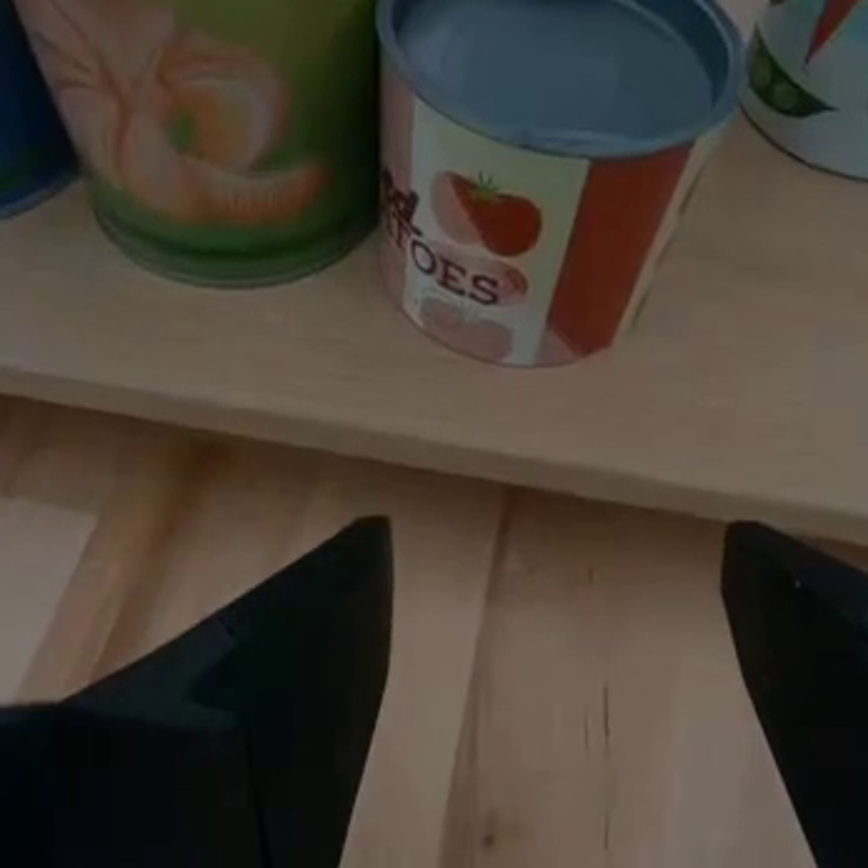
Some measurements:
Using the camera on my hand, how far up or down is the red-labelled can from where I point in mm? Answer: Up 52 mm
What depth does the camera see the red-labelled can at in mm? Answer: Approximately 130 mm
